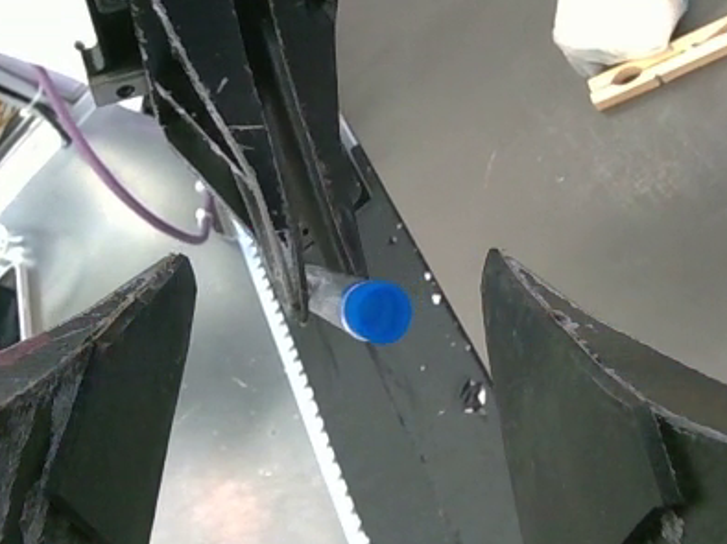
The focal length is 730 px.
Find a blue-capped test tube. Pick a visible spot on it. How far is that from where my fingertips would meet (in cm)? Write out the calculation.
Where the fingertips would meet: at (337, 270), depth ≈ 14.9 cm
Blue-capped test tube: at (369, 308), depth ≈ 15.2 cm
Ahead = object depth − fingertip depth = 15.2 − 14.9 = 0.3 cm
Right of the fingertips ≈ 0.7 cm
Down from the fingertips ≈ 0.9 cm
Total distance = √(ahead² + right² + down²) = √(0.3² + 0.7² + 0.9²) = 1.2 cm
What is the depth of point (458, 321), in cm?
44.6
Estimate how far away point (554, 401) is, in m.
0.101
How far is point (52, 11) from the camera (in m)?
0.443
